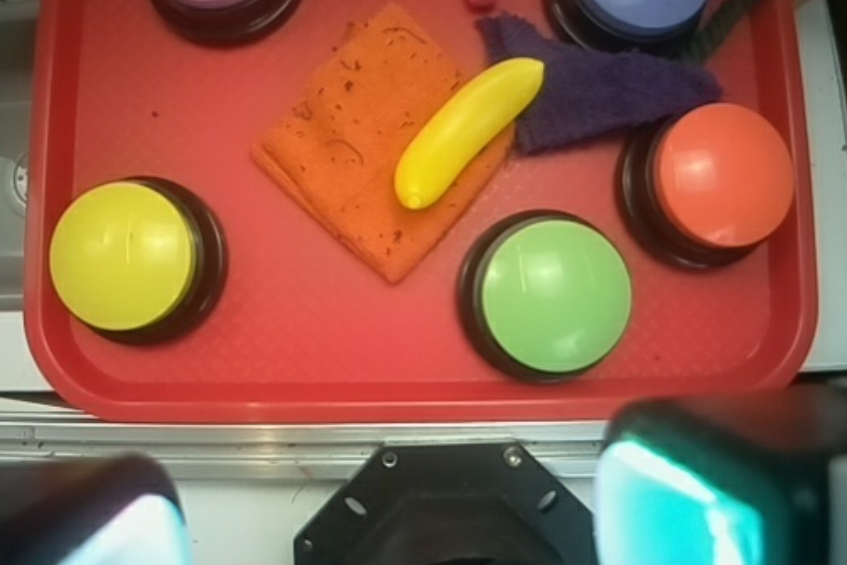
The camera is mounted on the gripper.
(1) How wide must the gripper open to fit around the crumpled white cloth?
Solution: I can't see the crumpled white cloth here.
(2) For this image, determine the depth of the yellow button.
Solution: 25.0 cm
(3) Point to the banana.
Solution: (466,134)
(4) Give the pixel coordinates of the red tray.
Solution: (73,368)
(5) What's the depth of the green button in this frame?
Solution: 25.3 cm
